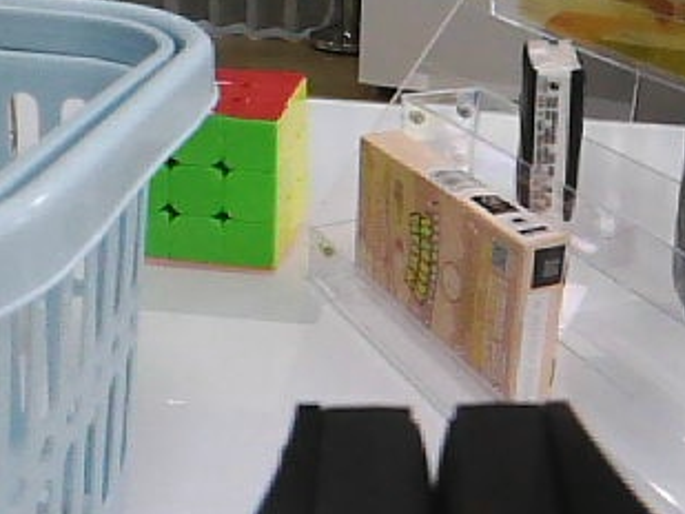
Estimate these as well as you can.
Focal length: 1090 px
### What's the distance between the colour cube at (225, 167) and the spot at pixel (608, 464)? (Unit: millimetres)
Around 502 mm, point to point.

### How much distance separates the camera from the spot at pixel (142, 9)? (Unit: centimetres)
Roughly 38.1 cm.

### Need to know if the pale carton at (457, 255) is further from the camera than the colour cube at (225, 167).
no

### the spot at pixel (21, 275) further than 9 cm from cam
yes

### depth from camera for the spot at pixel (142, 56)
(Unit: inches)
It's 14.5 in away.

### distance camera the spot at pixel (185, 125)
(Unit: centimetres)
I'd say 31.6 cm.

